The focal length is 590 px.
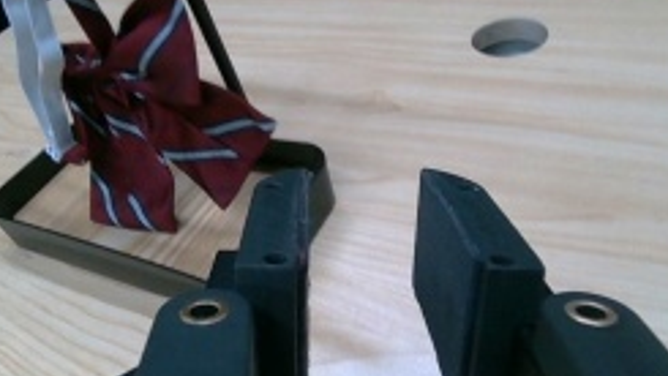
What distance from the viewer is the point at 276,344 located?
0.076m

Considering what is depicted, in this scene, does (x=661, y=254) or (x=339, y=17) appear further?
(x=339, y=17)

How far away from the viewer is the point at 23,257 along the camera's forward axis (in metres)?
0.352

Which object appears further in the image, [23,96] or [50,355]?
[23,96]

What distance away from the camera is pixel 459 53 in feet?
1.331

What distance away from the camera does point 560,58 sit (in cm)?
37.4

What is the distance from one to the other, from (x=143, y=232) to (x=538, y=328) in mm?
288

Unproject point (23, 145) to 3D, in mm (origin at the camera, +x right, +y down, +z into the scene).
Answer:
(-241, -33, 451)

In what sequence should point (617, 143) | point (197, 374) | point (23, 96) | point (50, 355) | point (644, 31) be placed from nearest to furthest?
point (197, 374), point (50, 355), point (617, 143), point (644, 31), point (23, 96)

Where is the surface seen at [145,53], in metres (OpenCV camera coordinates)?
(-0.083, -0.060, 0.261)

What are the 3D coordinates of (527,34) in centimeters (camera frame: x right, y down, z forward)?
(13.3, -10.6, 41.4)

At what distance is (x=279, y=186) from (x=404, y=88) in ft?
0.991

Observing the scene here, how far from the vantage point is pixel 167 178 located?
1.035 feet

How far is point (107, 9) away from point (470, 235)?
62.8 cm

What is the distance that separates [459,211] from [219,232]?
239 mm

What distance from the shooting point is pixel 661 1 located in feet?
1.299

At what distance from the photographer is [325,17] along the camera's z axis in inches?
19.24

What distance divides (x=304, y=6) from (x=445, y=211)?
17.83 inches

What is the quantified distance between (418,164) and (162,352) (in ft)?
0.917

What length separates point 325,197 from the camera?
311 mm

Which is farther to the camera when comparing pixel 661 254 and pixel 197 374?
pixel 661 254

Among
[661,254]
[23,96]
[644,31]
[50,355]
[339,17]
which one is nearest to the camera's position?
[661,254]

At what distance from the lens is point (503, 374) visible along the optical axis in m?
0.079
